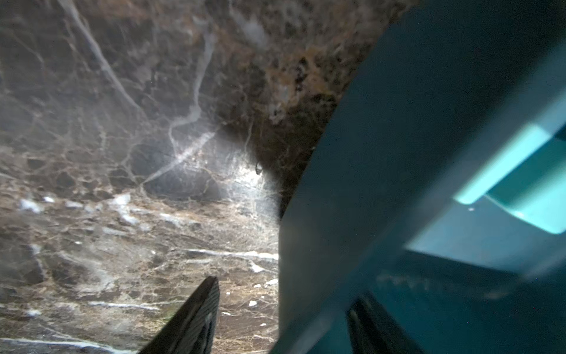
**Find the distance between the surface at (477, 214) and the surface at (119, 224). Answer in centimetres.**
About 20.6 centimetres.

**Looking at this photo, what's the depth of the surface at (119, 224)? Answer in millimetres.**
About 107 millimetres.

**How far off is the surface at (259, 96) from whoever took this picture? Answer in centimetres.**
About 7.9 centimetres.

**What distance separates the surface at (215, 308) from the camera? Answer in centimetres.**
About 9.1 centimetres.

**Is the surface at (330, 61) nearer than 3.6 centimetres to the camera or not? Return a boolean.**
False

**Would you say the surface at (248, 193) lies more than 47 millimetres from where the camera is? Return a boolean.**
True

